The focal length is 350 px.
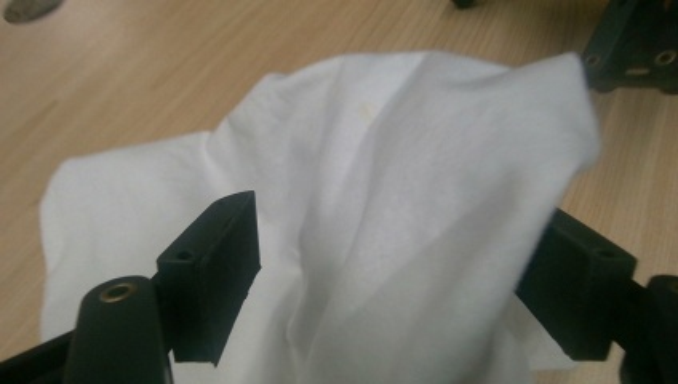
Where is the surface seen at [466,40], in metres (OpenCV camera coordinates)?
(0.077, -0.092, 0.211)

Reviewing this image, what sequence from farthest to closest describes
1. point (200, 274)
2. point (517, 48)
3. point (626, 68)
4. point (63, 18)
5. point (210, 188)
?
point (63, 18) > point (517, 48) > point (210, 188) > point (626, 68) > point (200, 274)

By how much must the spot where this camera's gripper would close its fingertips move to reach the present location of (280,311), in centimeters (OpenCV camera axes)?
(-3.5, 4.4, 3.5)

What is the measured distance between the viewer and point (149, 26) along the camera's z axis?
24.5 centimetres

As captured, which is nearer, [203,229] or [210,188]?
[203,229]

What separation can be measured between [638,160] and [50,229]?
296mm

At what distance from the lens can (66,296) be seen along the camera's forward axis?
6.33 inches

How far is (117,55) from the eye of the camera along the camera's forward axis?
0.770 ft

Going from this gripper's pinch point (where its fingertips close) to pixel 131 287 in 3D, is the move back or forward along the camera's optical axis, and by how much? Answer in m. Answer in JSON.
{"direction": "back", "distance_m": 0.049}

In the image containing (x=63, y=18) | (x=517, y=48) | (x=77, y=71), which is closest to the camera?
(x=517, y=48)

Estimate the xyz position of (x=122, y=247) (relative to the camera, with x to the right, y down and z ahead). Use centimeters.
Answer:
(-10.7, 2.7, 16.9)

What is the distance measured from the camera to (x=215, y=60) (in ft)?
0.73

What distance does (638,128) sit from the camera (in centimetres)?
17.3

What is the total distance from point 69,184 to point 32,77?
10.2cm

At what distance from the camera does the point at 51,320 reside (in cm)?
15.6

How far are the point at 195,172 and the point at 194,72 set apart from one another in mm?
75

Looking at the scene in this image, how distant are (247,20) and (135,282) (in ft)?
0.73

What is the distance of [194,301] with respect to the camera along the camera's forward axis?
66 millimetres

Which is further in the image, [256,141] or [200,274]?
[256,141]

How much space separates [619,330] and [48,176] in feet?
0.83

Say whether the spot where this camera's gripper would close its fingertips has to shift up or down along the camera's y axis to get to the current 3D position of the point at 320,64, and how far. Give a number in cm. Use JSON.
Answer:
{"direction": "up", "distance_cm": 8.2}

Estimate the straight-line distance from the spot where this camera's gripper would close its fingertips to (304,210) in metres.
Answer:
0.06

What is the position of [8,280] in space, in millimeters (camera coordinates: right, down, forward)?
(-160, 43, 167)

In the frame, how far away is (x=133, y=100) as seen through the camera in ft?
0.70

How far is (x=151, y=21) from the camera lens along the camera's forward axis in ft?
0.81

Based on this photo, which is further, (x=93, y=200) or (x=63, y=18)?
(x=63, y=18)

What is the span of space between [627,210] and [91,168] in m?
0.27
